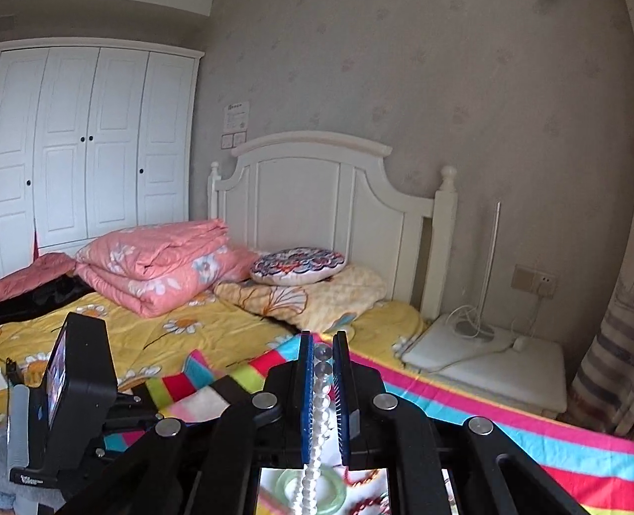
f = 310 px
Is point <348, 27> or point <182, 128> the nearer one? Going with point <348, 27>.
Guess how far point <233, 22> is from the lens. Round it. Approximately 1.7 meters.
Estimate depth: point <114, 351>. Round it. It's 0.8 meters away.
